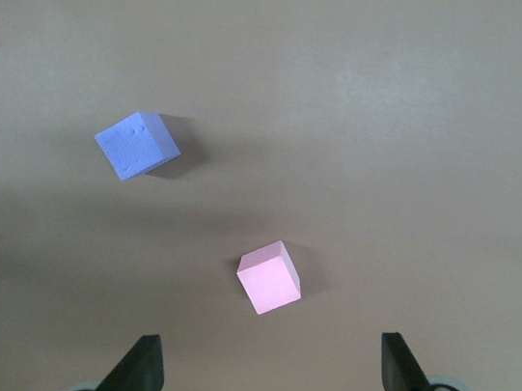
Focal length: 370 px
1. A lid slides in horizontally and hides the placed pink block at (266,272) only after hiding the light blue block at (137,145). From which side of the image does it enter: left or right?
Left
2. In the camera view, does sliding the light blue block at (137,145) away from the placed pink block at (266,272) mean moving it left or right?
Left
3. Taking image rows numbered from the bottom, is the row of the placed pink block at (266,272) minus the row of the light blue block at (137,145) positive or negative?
Negative
